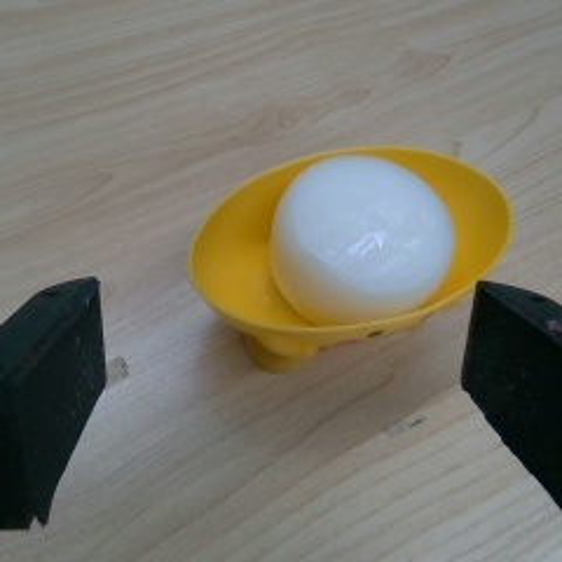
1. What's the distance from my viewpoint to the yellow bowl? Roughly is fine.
around 0.20 metres
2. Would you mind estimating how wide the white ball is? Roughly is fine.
around 0.06 metres
